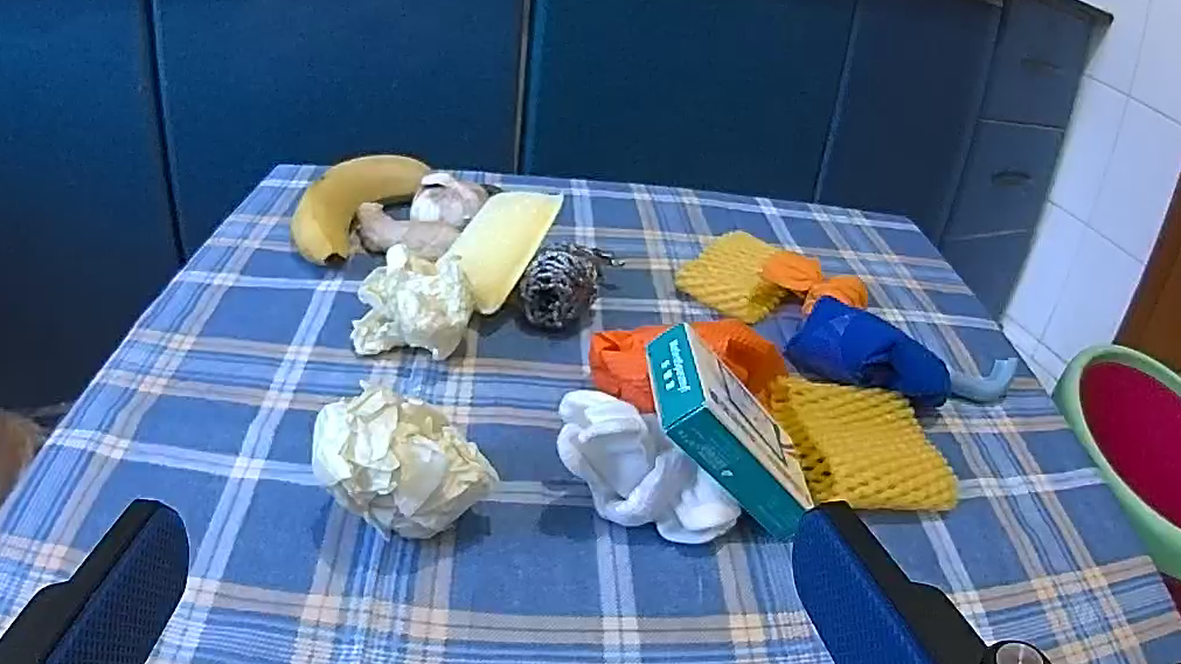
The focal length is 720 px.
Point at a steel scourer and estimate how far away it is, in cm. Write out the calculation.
Location: (556, 285)
Endpoints: (538, 331), (578, 246)
Apparent span = √((578 − 538)² + (331 − 246)²) = 94 px
Physical span ≈ 5.2 cm
Depth = focal length × physical span / apparent span = 720 × 5.2 / 94 = 39.8 cm
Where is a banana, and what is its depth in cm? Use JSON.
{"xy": [349, 194], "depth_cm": 47.5}
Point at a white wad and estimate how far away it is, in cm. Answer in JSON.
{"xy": [634, 469], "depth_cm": 26.1}
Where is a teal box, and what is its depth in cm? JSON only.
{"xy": [724, 416], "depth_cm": 24.0}
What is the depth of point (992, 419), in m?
0.337
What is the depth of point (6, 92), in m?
0.566
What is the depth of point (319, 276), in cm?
43.0
